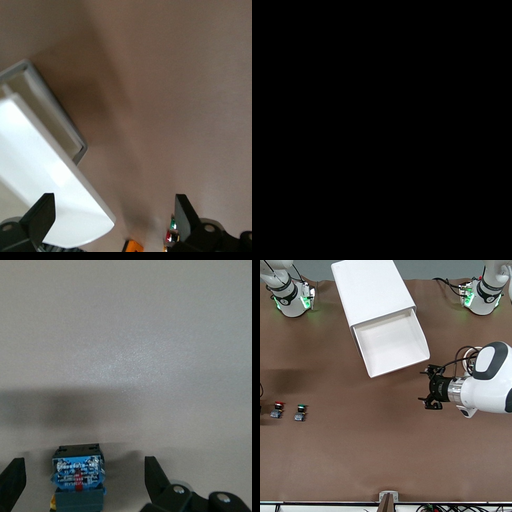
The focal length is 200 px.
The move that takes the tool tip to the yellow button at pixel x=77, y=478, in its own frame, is 4 millimetres to the left, 2 millimetres down and 22 millimetres back.
